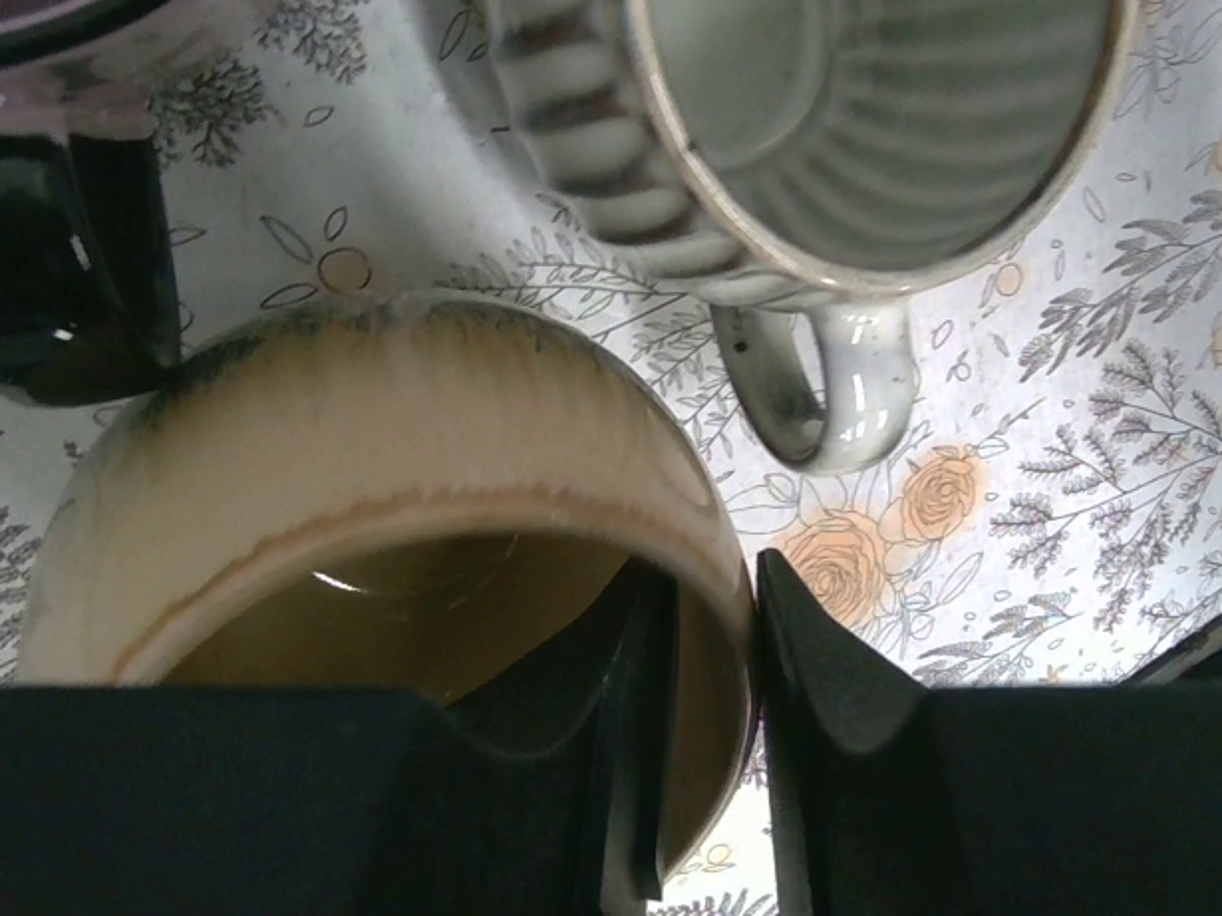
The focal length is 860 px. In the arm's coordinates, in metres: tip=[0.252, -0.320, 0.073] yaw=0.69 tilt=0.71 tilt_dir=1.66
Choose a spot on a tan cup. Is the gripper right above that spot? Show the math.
Tan cup: at (350, 517)
Going straight down, the gripper lands at: (601, 458)
Gap right in the picture ≈ -0.057 m
Gap up in the picture ≈ 0.030 m (measured in the arm's xy plane; from this camera angle, the point appears below the landing spot)
Picture right, in the arm's axes = (cos(yaw), sin(yaw)) = (cos(0.69), sin(0.69)) = (0.771, 0.637)
Picture up, in the arm's axes = (-sin(yaw), cos(yaw)) = (-0.637, 0.771)
Move = gap right × picture right + gap up × picture up = -0.057 × (0.771, 0.637) + 0.030 × (-0.637, 0.771) = (-0.063, -0.013) m
New position = tip + move = (0.252, -0.320) + (-0.063, -0.013) = (0.189, -0.333) m
Distance to move = √((-0.063)² + (-0.013)²) = 0.064 m
Lined up (within 0.02 m)? 0.064 ≥ 0.02, so no
